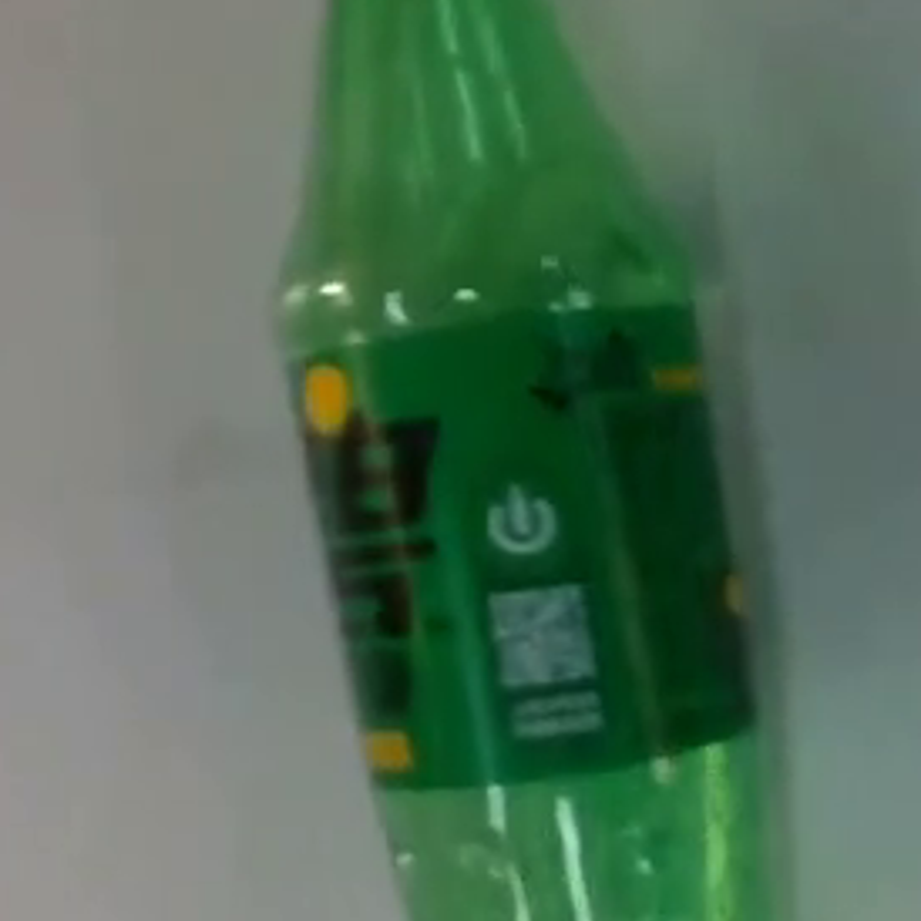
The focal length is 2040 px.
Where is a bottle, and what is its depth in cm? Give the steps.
Position in the image: (489, 287)
Endpoints: (330, 566), (721, 500)
Span in pixels = √((721 - 330)² + (566 - 500)²) = 397 px
Real span ≈ 5.5 cm
Distance = focal length × real span / span in pixels = 2040 × 5.5 / 397 = 28.3 cm
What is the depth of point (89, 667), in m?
0.35
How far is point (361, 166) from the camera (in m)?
0.28
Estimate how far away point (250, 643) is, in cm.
34.1
